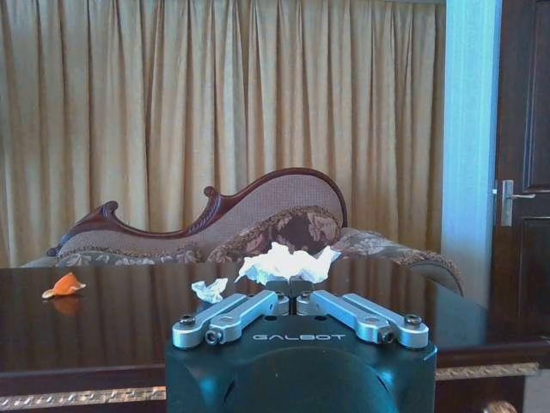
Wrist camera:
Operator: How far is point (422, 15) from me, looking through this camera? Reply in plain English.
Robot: The z-distance from the camera to point (422, 15) is 2.60 meters.
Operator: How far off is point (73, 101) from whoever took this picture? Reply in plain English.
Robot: Point (73, 101) appears at a camera distance of 2.32 meters.
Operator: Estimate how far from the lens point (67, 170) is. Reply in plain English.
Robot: Point (67, 170) lies at roughly 2.36 meters from the camera.
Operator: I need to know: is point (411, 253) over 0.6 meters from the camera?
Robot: Yes.
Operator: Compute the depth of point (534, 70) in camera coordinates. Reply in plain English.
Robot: From the lens, point (534, 70) is about 1.67 meters away.
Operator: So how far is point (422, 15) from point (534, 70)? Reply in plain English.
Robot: The distance of point (422, 15) from point (534, 70) is about 1.24 meters.
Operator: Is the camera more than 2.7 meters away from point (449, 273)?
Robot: No.
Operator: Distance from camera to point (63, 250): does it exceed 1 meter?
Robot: Yes.
